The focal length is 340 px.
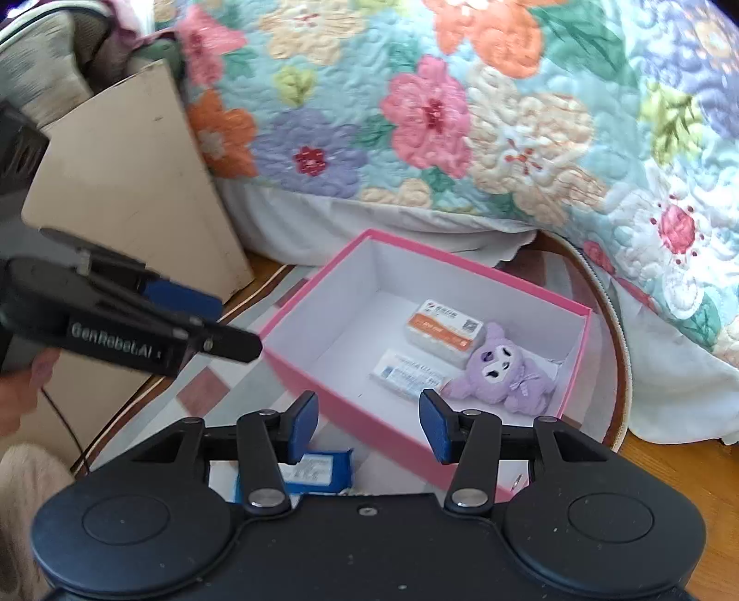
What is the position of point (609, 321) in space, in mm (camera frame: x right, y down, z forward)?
(252, 1, 295)

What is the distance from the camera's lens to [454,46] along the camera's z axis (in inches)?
9.32

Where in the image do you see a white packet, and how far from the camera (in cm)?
(408, 375), 38.1 cm

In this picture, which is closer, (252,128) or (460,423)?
(460,423)

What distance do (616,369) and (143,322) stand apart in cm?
40.2

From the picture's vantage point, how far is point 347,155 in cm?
42.7

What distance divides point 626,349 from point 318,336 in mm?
358

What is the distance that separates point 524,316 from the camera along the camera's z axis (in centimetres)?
36.0

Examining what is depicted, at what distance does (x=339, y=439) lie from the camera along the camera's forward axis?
36.7cm

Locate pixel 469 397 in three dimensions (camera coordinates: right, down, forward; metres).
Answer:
(0.114, 0.086, 0.367)

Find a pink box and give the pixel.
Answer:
(370, 427)

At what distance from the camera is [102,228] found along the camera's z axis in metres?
0.320

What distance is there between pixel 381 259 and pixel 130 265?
12.70 inches

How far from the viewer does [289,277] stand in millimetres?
550

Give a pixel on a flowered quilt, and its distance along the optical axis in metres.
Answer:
(462, 116), 0.294 metres

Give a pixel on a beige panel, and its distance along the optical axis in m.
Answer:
(134, 171), 0.324 m

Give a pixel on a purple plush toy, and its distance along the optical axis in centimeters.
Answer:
[501,369], 34.7 centimeters

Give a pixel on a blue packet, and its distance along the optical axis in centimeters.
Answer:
[319,471], 32.3 centimeters

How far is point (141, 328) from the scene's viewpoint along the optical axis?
0.350 ft

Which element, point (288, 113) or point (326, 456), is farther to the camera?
point (288, 113)

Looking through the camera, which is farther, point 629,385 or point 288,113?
point 288,113

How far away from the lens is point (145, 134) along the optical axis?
31.3 centimetres

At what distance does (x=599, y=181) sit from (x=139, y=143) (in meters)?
0.487
